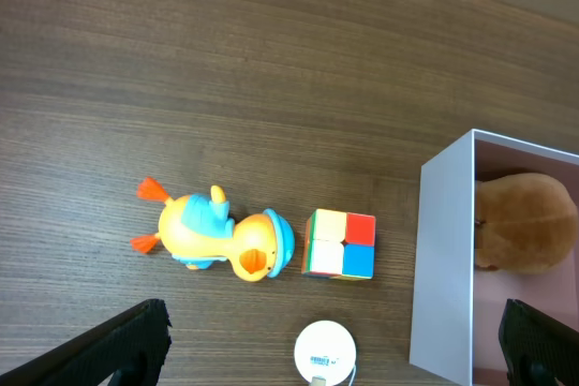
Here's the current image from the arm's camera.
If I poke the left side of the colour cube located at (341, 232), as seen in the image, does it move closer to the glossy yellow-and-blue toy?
no
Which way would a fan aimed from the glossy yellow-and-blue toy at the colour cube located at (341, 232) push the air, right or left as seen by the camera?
right
